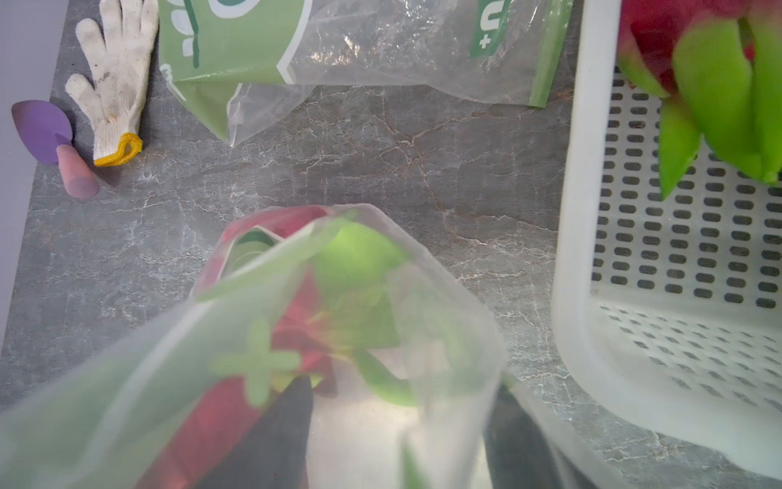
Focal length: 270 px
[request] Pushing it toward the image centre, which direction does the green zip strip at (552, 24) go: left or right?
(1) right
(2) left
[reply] (2)
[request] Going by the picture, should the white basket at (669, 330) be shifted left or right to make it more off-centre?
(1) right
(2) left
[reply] (1)
